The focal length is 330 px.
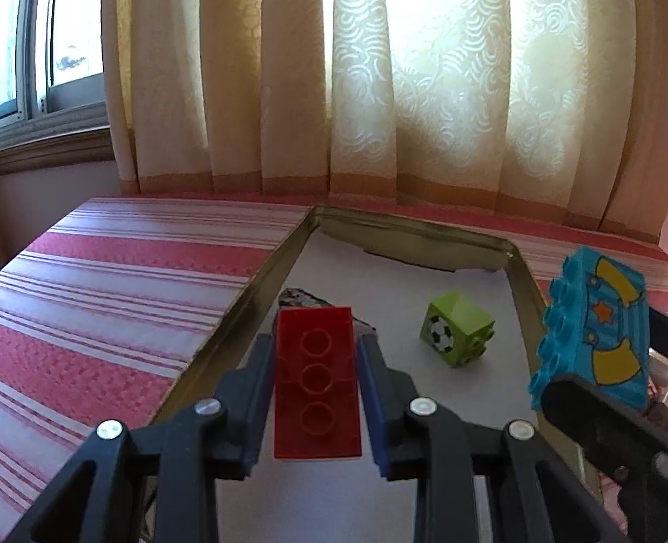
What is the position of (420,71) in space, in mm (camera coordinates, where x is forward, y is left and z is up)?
(373, -120, 266)

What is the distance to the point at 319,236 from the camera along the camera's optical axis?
31.1 cm

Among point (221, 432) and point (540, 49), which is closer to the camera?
point (221, 432)

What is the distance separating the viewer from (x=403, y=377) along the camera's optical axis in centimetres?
9.3

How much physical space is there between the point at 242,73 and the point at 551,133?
440 mm

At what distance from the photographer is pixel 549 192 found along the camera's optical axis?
0.438m

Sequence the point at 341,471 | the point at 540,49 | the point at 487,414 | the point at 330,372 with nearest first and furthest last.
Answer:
the point at 330,372 < the point at 341,471 < the point at 487,414 < the point at 540,49

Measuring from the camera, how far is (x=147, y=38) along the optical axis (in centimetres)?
29.7

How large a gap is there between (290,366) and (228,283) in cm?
17.2

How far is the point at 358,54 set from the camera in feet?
1.054

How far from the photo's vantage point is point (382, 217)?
0.983 ft

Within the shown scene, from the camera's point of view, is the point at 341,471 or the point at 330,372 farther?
the point at 341,471

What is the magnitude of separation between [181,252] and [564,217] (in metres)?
0.587

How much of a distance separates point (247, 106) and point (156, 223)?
0.610 feet

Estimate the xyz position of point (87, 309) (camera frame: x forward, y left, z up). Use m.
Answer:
(0.221, 0.207, -0.034)

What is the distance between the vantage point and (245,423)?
0.242 feet

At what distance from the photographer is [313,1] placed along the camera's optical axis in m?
0.287

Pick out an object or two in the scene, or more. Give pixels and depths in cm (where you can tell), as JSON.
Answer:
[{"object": "window", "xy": [54, 27]}, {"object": "gold-rimmed tray", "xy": [523, 280], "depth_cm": 24.2}, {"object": "red brick", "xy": [316, 383], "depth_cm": 11.8}, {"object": "curtain", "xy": [228, 53], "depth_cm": 32.3}]
